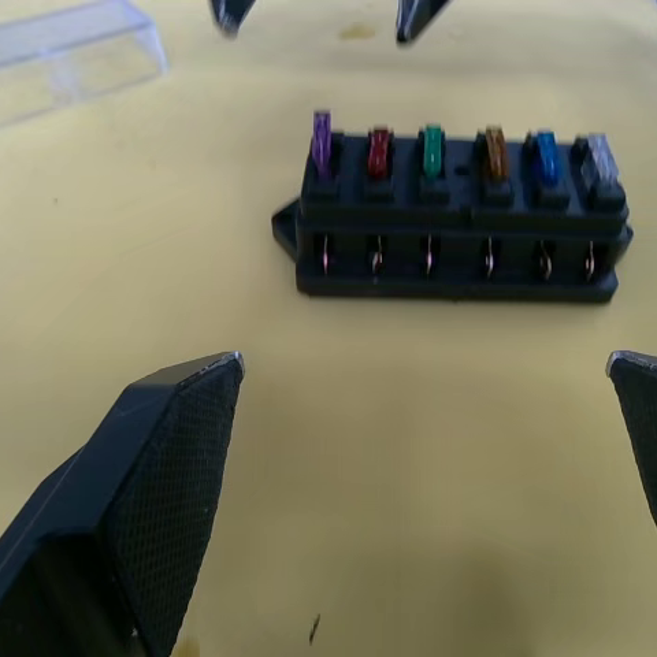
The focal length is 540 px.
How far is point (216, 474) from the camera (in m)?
0.088
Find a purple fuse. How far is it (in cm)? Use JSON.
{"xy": [322, 144], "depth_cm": 15.8}
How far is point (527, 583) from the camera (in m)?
0.106
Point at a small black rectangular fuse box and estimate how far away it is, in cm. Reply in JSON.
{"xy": [424, 215], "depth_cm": 15.2}
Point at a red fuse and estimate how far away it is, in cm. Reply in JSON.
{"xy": [379, 137], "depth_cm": 16.0}
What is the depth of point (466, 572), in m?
0.112
